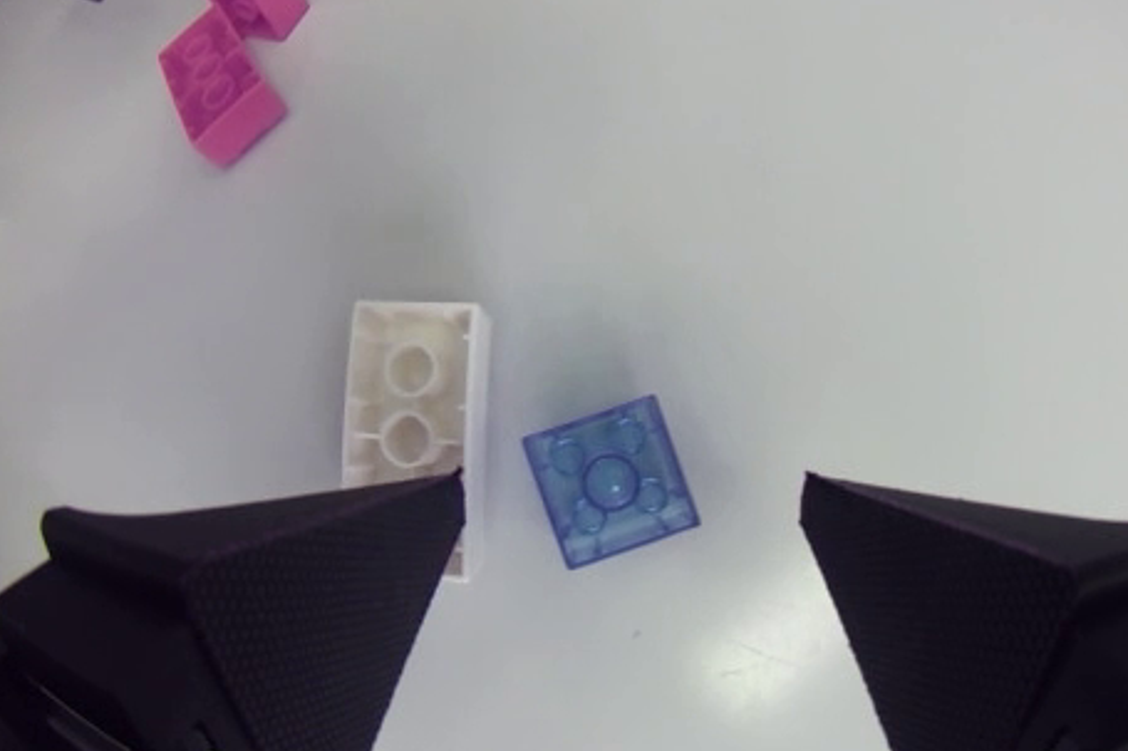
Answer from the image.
The true width of the small blue brick at (603,462) is 31 mm.
The distance from the camera to the small blue brick at (603,462) comes out to 125 mm.
